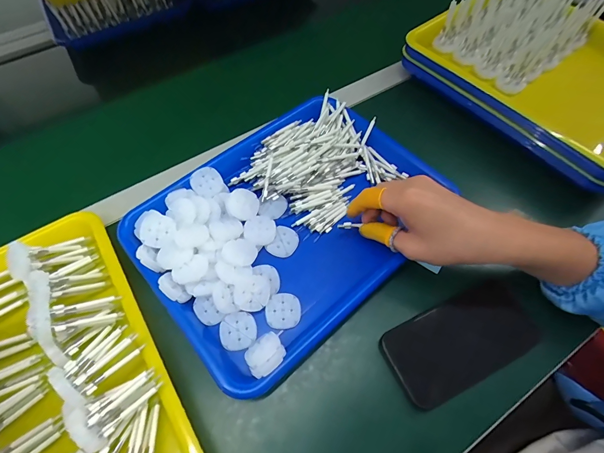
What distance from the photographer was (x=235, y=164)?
1.419 feet

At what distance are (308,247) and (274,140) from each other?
15.3 centimetres

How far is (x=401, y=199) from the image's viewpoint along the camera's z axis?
30.7 centimetres

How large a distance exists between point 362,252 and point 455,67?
0.874ft

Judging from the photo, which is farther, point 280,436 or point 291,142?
point 291,142

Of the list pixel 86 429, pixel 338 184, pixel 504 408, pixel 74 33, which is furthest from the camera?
pixel 74 33

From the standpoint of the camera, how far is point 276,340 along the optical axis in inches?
12.42

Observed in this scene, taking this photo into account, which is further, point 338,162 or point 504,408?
point 338,162

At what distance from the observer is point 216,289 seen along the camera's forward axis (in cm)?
34.1

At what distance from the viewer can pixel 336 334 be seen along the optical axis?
13.37 inches

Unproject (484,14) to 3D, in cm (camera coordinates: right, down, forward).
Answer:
(28.3, -33.1, 52.6)

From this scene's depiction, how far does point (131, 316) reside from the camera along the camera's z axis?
1.059ft

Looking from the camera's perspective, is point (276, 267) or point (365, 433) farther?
point (276, 267)

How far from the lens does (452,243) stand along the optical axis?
0.956 ft

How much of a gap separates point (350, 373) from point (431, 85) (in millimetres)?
386

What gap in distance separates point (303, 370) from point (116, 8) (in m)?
0.64

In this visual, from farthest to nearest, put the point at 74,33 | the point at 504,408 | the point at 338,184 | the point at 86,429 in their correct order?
1. the point at 74,33
2. the point at 338,184
3. the point at 504,408
4. the point at 86,429

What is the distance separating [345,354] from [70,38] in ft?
2.13

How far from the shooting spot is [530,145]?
1.313 ft

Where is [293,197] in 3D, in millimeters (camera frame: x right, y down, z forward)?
(-11, -35, 407)

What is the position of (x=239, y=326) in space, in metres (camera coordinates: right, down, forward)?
(-0.062, 0.099, 0.335)

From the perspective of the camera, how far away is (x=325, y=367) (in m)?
0.33

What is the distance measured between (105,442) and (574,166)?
52.1cm
